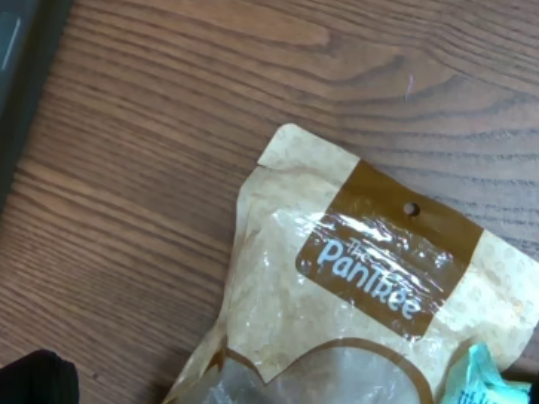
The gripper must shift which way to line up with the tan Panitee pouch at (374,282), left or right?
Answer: right
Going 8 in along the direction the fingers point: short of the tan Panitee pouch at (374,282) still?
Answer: no
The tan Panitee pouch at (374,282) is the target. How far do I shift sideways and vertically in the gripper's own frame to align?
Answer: right: 1.4 in, down: 2.2 in
